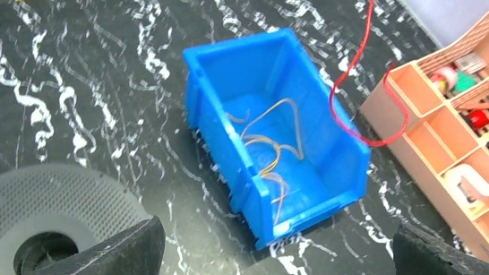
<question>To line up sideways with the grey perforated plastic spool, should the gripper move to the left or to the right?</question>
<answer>left</answer>
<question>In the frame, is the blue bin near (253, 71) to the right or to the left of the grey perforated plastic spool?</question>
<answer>right</answer>
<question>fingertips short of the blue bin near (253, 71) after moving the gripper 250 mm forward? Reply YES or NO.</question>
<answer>YES</answer>
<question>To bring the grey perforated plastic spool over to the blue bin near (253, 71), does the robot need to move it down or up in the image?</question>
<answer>up</answer>
